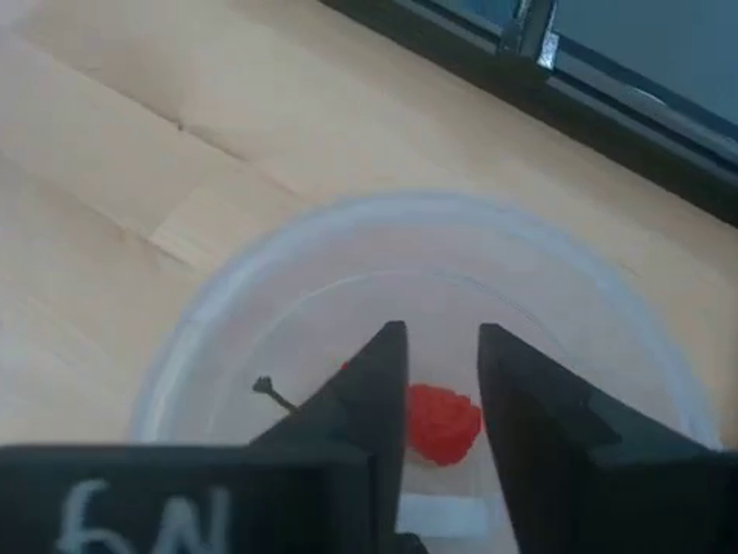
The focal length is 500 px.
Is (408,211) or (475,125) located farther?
(475,125)

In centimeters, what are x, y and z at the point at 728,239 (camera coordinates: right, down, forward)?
(16.3, -1.7, 21.5)

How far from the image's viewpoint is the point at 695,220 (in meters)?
0.217

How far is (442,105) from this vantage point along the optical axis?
22.1 centimetres

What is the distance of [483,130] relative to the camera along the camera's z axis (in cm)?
21.9

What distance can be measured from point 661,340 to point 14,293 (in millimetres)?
232

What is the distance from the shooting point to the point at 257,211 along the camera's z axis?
18.9cm

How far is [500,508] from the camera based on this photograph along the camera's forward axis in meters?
0.156

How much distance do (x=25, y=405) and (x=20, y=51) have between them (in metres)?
0.144

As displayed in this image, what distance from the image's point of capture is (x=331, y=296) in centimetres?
17.9

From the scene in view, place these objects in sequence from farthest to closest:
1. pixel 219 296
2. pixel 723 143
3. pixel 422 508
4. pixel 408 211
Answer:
pixel 723 143
pixel 408 211
pixel 219 296
pixel 422 508

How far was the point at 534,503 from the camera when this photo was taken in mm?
74

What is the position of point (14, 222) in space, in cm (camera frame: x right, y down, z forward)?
(-12.1, -1.9, 17.5)

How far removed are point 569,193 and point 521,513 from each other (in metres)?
0.166

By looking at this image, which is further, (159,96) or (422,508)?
(159,96)

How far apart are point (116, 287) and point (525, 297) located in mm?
145

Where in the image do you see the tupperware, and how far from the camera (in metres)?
(289, 308), 0.175 metres

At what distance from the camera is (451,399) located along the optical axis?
0.519ft
